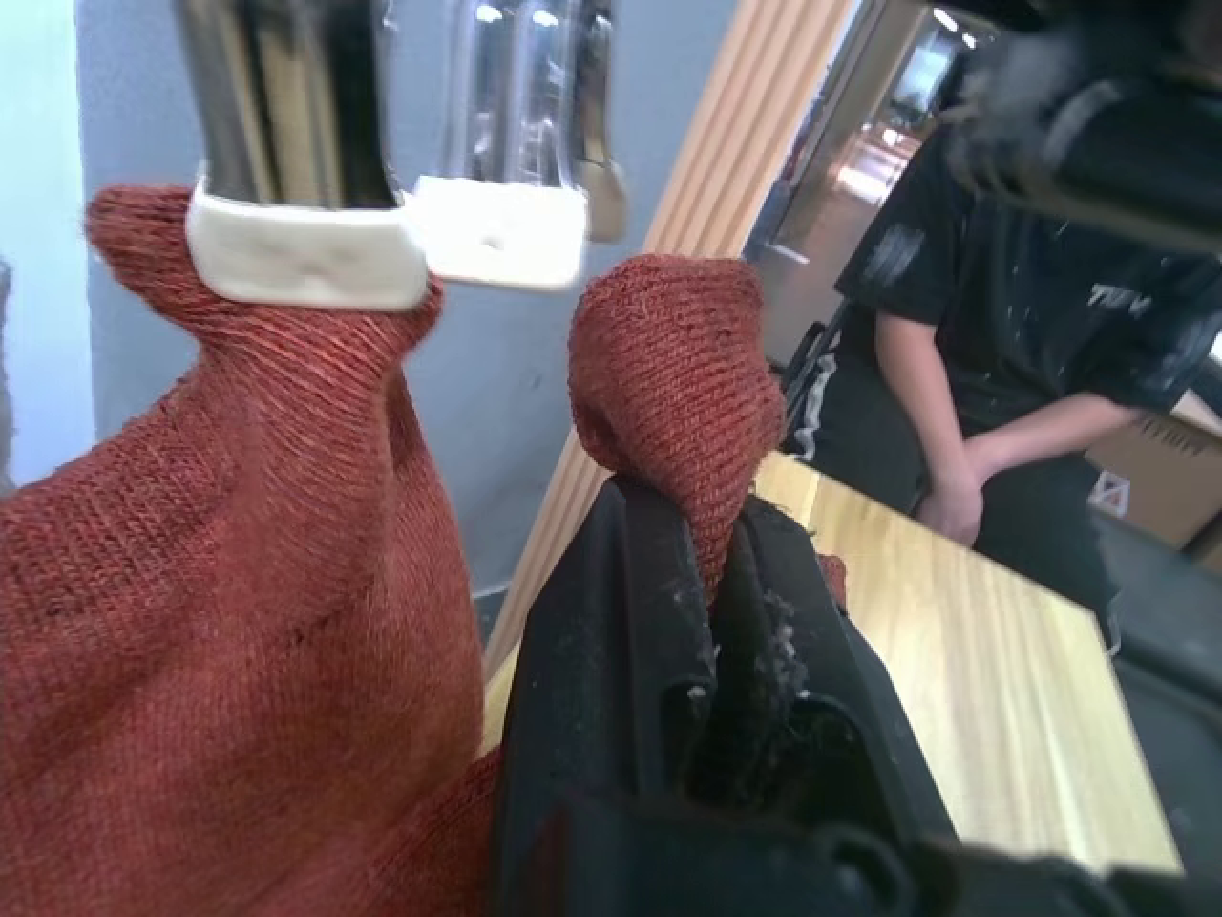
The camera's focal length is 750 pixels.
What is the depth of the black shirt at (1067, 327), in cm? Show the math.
Actual span ≈ 42.8 cm
Endpoints: (867, 232), (1188, 385)
Span in pixels = √((1188 - 867)² + (385 - 232)²) = 356 px
Distance from the camera = focal length × actual span / span in pixels = 750 × 42.8 / 356 = 90.2 cm
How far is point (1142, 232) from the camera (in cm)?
8.4
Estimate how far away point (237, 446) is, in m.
0.077
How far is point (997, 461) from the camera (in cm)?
95.3
